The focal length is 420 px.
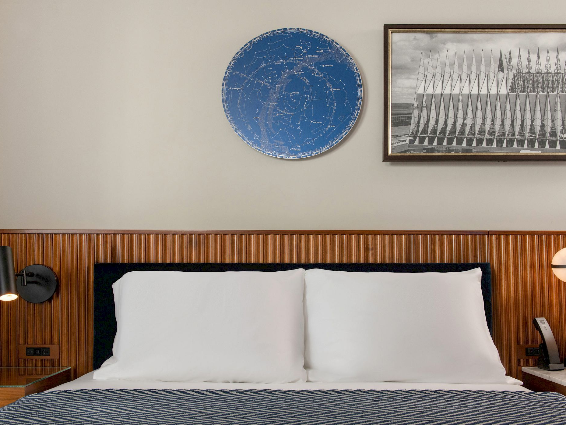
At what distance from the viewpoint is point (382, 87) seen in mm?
2170

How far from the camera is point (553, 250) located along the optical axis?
209 cm

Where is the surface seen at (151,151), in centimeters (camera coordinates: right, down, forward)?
(-69, -32, 216)

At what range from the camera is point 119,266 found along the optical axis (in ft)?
6.67

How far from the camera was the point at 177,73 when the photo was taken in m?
2.17

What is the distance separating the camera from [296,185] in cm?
215

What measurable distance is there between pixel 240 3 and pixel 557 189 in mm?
1907

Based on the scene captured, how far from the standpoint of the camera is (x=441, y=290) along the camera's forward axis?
179 cm

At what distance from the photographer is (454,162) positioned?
2.17 meters

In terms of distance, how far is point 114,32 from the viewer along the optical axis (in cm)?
217

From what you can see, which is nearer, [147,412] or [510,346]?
[147,412]

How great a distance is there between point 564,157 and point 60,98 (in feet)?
8.55

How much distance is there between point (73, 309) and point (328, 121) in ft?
5.25

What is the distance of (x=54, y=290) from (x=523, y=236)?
7.70 ft

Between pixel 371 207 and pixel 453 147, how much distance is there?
518mm

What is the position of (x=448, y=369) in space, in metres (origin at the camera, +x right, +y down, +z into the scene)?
(0.66, 0.63, 1.66)

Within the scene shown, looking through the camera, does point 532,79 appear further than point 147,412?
Yes

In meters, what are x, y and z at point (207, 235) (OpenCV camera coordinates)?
(-0.38, 0.12, 2.10)

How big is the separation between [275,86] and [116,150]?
889 mm

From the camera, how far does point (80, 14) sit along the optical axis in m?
2.17
